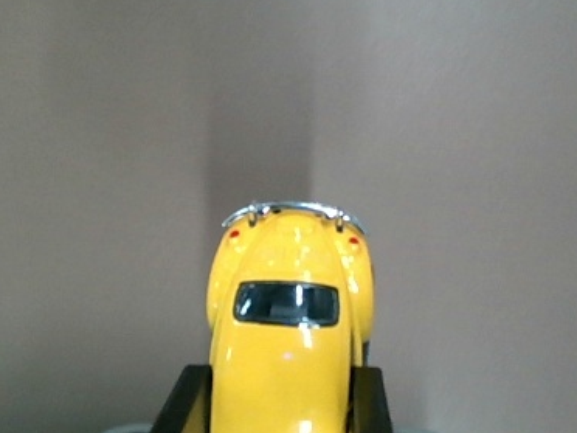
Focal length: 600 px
Measured from the camera, the surface at (557,396) is 11.2 in away.
As far as I can tell, the surface at (373,81) is 10.9 in from the camera.
The surface at (504,155) is at a depth of 10.8 in.
The surface at (86,258) is at a depth of 11.5 in.
Comparing the surface at (346,311) and the surface at (532,41), the smaller distance from the camera belongs to the surface at (346,311).
The vector from the surface at (117,154) to the surface at (373,81) has a length of 4.9 in.
The estimated depth of the surface at (117,154) from the camera is 11.3 in.
Straight-line distance, the surface at (557,396) to the surface at (504,155): 4.6 in.
